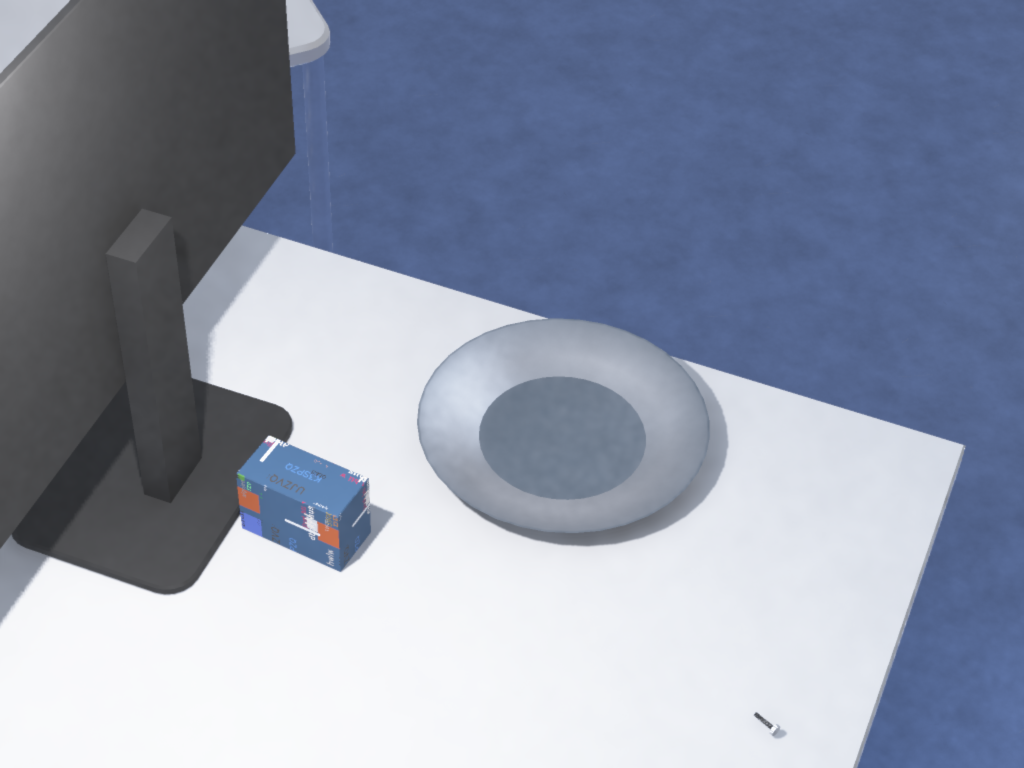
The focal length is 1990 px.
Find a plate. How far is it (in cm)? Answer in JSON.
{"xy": [563, 425], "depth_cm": 173.0}
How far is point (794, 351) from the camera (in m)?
2.827
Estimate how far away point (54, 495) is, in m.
1.651
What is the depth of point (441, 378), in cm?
174.1
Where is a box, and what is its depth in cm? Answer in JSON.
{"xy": [304, 503], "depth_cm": 157.5}
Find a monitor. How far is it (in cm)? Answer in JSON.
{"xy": [113, 271], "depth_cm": 147.1}
